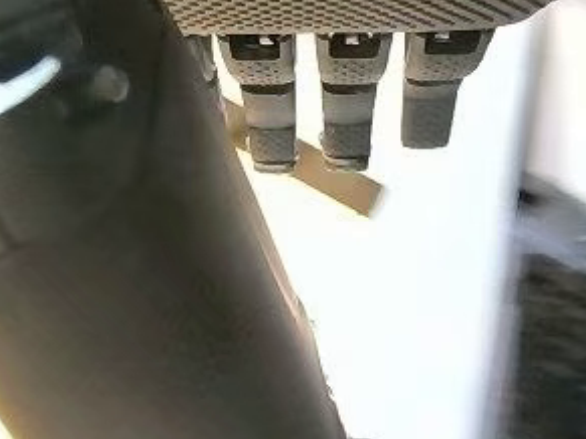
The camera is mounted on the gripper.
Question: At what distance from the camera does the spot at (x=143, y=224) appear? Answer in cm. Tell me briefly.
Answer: The spot at (x=143, y=224) sits 5.7 cm from the camera.

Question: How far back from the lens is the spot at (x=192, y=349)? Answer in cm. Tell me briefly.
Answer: The spot at (x=192, y=349) is at a depth of 6.4 cm.

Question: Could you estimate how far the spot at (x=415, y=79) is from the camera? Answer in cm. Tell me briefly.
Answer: The camera sees the spot at (x=415, y=79) at a depth of 15.8 cm.

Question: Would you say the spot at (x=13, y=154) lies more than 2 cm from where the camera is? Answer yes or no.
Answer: yes

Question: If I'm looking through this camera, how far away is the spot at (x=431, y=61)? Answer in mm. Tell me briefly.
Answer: The estimated depth of the spot at (x=431, y=61) from the camera is 142 mm.

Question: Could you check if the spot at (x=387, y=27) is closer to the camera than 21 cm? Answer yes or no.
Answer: yes

